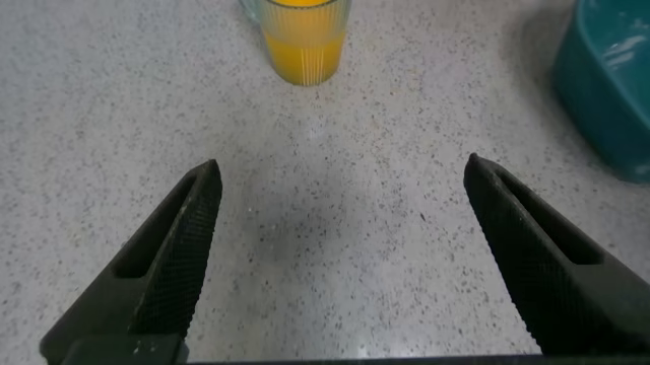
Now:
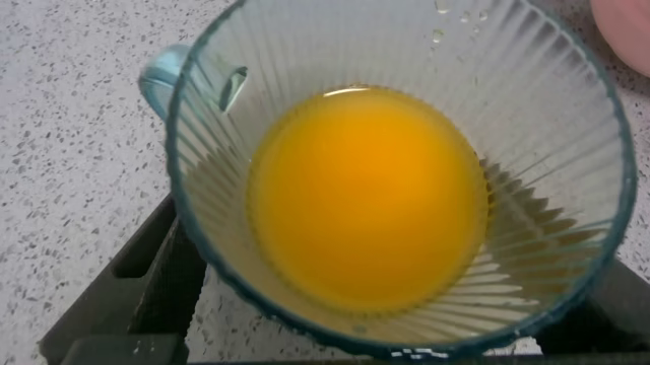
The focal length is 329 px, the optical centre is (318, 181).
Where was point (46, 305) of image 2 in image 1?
[168, 82]
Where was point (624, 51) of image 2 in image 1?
out of view
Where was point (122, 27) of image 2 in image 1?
out of view
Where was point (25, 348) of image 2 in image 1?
[163, 96]
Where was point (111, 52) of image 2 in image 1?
out of view
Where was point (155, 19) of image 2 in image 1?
out of view
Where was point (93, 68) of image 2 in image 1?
out of view
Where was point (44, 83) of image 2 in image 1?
out of view
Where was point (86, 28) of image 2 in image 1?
out of view
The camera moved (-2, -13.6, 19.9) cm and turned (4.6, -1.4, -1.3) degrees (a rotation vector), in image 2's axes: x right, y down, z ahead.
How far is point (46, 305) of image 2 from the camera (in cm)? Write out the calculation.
Match in image 1: (168, 82)
Lens distortion: small
With the camera's turn undone = (168, 82) rotated by (-4.6, 1.4, 1.3) degrees = (182, 108)
Parallax in y = 108 - 305 = -197 px
Pixels from centre = 108 - 181 = -73 px
Depth = (focal length · move down - pixels from centre · move ahead) / parallax = (329 · (-13.6) - (-73) · 19.9) / (-197) = (-4474.4 - (-1452.7)) / (-197) = -3021.7 / (-197) = 15.3 cm
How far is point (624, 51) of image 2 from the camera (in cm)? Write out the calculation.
Match in image 1: out of view, so can't triangulate
Depth by eye ≈ 17.3 cm
